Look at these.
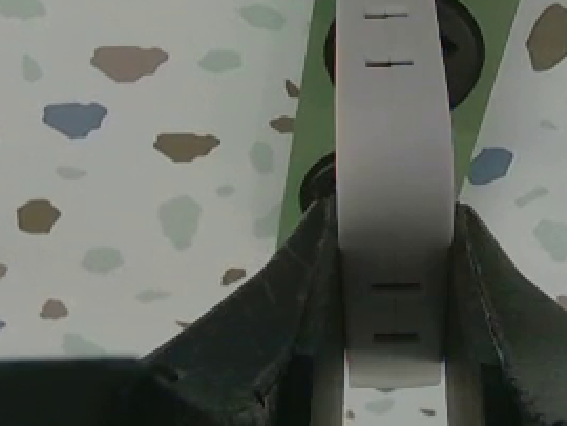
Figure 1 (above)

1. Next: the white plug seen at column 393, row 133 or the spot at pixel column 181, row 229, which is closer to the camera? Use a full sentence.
Between the white plug seen at column 393, row 133 and the spot at pixel column 181, row 229, the one more in the foreground is the white plug seen at column 393, row 133.
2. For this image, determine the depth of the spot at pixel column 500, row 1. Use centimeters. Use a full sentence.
The spot at pixel column 500, row 1 has a depth from the camera of 17.7 cm.
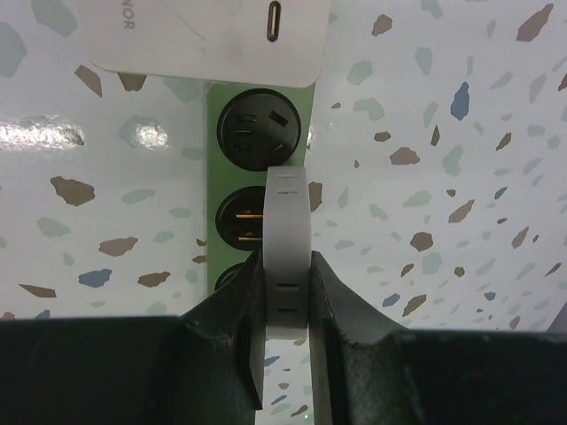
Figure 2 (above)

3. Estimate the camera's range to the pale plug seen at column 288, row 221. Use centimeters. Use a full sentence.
The depth of the pale plug seen at column 288, row 221 is 11.7 cm.
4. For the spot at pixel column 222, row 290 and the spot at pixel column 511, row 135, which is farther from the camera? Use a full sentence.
Of the spot at pixel column 222, row 290 and the spot at pixel column 511, row 135, the one sitting further away is the spot at pixel column 511, row 135.
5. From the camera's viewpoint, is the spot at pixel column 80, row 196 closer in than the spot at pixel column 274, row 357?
No.
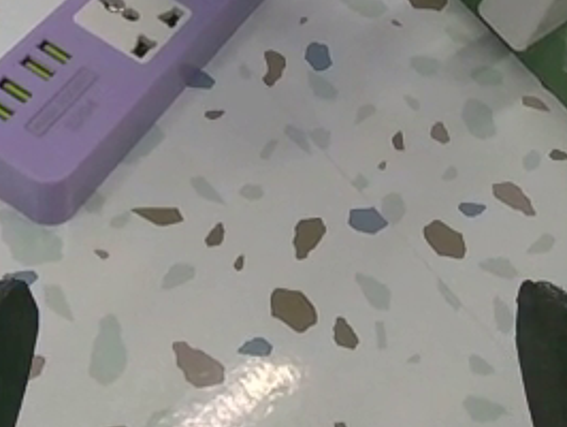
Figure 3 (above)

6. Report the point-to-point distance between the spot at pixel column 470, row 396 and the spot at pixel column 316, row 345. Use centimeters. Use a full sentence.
The distance of the spot at pixel column 470, row 396 from the spot at pixel column 316, row 345 is about 5.9 cm.
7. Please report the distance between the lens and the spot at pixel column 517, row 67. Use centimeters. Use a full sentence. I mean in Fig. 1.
In camera coordinates, the spot at pixel column 517, row 67 has a depth of 21.9 cm.
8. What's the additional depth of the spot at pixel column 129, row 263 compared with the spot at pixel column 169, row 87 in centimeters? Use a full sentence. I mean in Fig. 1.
How much farther the spot at pixel column 129, row 263 is than the spot at pixel column 169, row 87 from the camera: 4.7 cm.
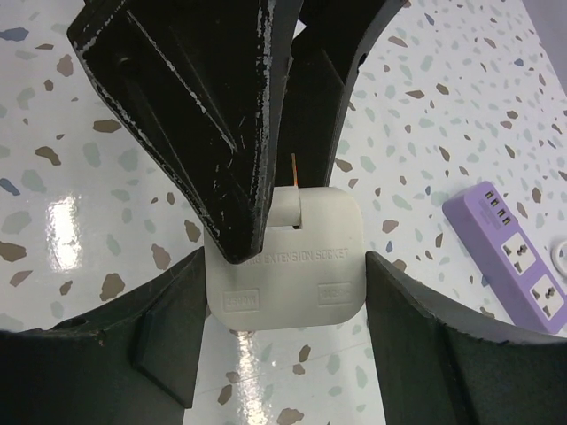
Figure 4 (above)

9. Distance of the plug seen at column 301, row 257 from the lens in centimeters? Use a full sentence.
The camera is separated from the plug seen at column 301, row 257 by 13.8 cm.
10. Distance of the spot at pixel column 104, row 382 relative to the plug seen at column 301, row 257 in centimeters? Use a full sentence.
The segment joining the plug seen at column 301, row 257 and the spot at pixel column 104, row 382 has a length of 8.6 cm.
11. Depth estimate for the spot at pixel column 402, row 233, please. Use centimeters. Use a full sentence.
Seen from the camera, the spot at pixel column 402, row 233 lies at a depth of 34.0 cm.
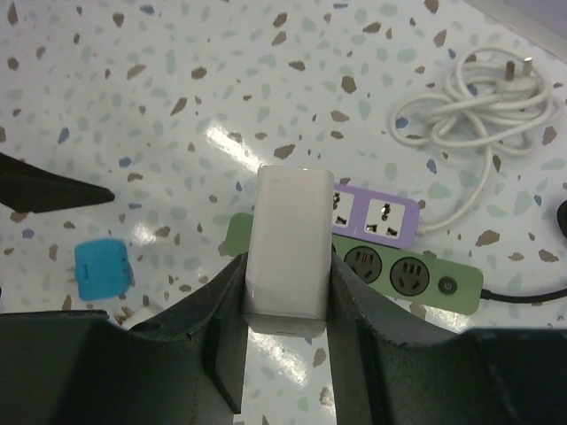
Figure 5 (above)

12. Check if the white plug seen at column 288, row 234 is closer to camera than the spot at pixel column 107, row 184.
Yes.
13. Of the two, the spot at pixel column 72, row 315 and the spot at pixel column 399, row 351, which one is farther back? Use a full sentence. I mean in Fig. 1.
Ranking the spot at pixel column 72, row 315 and the spot at pixel column 399, row 351 by depth, the farther comes out as the spot at pixel column 72, row 315.
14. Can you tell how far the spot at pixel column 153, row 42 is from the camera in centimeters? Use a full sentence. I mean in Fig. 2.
Measured from the camera, the spot at pixel column 153, row 42 is 7.7 cm away.
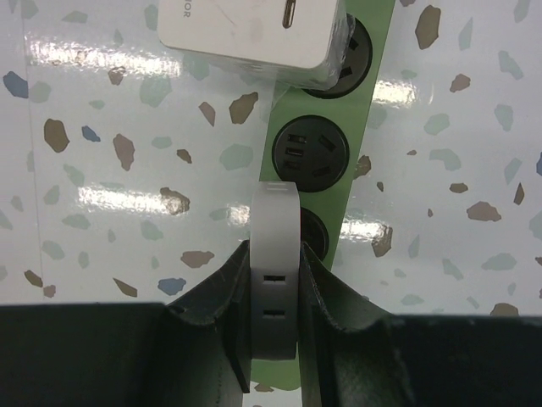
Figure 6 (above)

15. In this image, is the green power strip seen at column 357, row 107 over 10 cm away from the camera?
Yes.
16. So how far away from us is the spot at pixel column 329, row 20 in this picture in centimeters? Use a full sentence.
The spot at pixel column 329, row 20 appears at a camera distance of 9.7 cm.
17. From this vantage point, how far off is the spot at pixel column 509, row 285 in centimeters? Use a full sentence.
The camera is separated from the spot at pixel column 509, row 285 by 20.8 cm.
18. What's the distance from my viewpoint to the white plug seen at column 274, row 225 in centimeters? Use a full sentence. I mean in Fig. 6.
The scene depth at the white plug seen at column 274, row 225 is 11.7 cm.
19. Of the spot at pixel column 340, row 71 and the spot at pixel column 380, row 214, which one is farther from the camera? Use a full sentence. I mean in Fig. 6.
Between the spot at pixel column 380, row 214 and the spot at pixel column 340, row 71, the one lying at greater depth is the spot at pixel column 380, row 214.
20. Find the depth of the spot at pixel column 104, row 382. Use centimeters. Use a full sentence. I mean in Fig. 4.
The spot at pixel column 104, row 382 sits 6.2 cm from the camera.
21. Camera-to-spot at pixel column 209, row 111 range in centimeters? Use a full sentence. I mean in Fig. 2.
Looking through the camera, the spot at pixel column 209, row 111 is about 14.4 cm away.
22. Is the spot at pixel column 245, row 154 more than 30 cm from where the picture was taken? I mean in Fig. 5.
Yes.
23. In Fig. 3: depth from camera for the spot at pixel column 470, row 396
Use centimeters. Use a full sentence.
From the lens, the spot at pixel column 470, row 396 is about 30.5 cm away.
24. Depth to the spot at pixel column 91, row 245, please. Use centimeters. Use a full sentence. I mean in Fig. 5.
The range from the camera to the spot at pixel column 91, row 245 is 38.1 cm.
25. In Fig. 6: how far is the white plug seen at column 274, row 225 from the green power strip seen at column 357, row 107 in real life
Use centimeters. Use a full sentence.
Measured point to point, the green power strip seen at column 357, row 107 and the white plug seen at column 274, row 225 are 7.4 cm apart.
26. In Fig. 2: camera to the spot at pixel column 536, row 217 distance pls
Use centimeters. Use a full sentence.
The camera sees the spot at pixel column 536, row 217 at a depth of 27.4 cm.
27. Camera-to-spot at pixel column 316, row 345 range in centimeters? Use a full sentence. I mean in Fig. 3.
The camera is separated from the spot at pixel column 316, row 345 by 30.2 cm.
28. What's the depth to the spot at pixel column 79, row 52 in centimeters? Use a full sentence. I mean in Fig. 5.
Measured from the camera, the spot at pixel column 79, row 52 is 42.6 cm away.
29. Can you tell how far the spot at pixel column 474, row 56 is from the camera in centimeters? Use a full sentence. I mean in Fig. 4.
Looking through the camera, the spot at pixel column 474, row 56 is about 46.3 cm away.
